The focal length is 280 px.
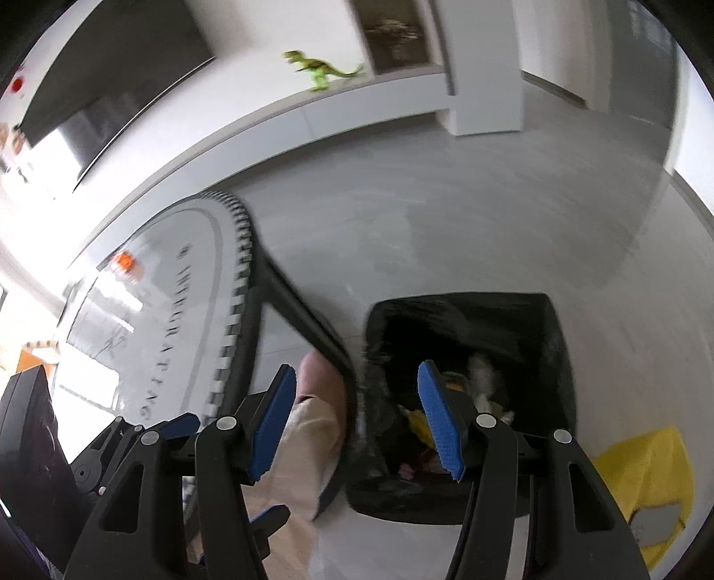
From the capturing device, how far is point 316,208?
3.615 feet

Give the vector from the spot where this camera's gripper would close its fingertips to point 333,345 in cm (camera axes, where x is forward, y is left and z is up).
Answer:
(44.4, 5.1, -5.9)

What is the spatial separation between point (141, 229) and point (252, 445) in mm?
801

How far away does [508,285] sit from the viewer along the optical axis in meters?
0.667

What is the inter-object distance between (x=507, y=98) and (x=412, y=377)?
135.3 centimetres

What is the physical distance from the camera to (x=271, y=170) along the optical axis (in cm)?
147.4

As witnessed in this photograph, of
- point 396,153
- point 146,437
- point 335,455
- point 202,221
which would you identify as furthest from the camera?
point 396,153

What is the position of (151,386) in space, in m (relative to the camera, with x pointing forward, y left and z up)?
(0.256, 0.254, -0.105)

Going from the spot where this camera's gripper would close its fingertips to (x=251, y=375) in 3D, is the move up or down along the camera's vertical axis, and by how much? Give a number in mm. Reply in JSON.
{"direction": "down", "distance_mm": 40}

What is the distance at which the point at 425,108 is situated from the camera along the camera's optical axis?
1010 mm

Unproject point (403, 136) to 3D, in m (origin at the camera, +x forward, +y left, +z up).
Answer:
(1.266, -0.251, 0.883)

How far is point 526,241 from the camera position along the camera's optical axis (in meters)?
0.719

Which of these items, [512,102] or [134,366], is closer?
[134,366]

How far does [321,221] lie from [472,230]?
1.868 feet

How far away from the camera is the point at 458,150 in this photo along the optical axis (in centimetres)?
107.9

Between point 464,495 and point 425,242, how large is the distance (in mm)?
705

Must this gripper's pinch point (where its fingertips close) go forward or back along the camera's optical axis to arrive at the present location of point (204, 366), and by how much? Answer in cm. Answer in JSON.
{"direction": "forward", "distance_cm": 11.9}

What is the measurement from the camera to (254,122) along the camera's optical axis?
1.027m

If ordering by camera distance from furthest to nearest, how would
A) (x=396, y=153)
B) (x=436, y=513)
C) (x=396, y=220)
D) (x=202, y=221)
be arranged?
1. (x=396, y=153)
2. (x=396, y=220)
3. (x=202, y=221)
4. (x=436, y=513)

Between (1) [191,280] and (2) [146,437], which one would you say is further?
(1) [191,280]

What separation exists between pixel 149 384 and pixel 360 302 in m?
0.597

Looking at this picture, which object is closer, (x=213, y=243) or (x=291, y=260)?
(x=213, y=243)

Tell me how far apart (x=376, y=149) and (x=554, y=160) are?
885 mm

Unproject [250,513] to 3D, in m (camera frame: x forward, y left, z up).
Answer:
(0.226, 0.122, -0.244)

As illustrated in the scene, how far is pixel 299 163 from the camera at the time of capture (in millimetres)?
1407

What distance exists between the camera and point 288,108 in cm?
99.1

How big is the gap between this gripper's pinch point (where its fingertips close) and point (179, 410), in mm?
225
